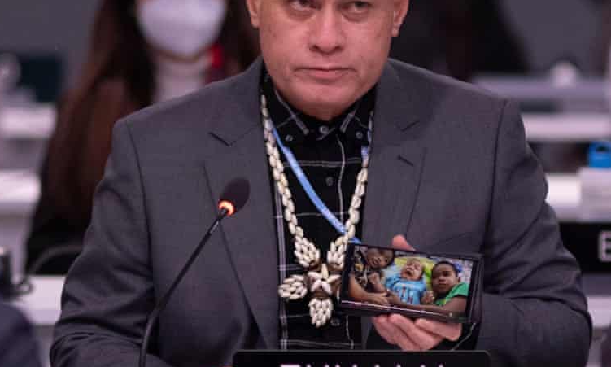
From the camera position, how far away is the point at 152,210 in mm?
3977

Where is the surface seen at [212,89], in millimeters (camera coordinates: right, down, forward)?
(-157, -159, 4262)

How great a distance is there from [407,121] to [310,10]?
395 millimetres

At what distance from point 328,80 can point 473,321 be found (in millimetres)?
715

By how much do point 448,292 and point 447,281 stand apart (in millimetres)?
24

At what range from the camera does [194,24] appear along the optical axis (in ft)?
23.2

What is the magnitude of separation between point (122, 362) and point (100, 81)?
11.1 feet

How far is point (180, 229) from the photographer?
3.95 m

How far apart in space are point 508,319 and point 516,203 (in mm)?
310

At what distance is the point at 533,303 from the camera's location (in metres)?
3.91

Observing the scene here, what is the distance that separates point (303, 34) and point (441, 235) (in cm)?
43

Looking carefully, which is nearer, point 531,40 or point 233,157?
point 233,157

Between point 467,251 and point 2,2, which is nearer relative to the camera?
point 467,251

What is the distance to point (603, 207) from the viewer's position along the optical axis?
590 centimetres

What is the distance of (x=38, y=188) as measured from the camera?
773 centimetres

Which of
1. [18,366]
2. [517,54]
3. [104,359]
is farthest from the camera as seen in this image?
[517,54]

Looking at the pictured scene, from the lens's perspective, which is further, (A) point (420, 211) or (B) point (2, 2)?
(B) point (2, 2)

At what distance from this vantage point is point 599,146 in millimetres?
6123

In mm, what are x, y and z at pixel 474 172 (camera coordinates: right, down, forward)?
(272, -18, 4058)

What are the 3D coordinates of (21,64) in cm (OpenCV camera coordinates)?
(-173, -72, 1539)

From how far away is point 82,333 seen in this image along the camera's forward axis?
12.8 ft

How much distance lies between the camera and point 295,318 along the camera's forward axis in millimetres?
3944

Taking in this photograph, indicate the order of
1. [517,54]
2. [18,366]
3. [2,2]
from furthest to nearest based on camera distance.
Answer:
[2,2] → [517,54] → [18,366]
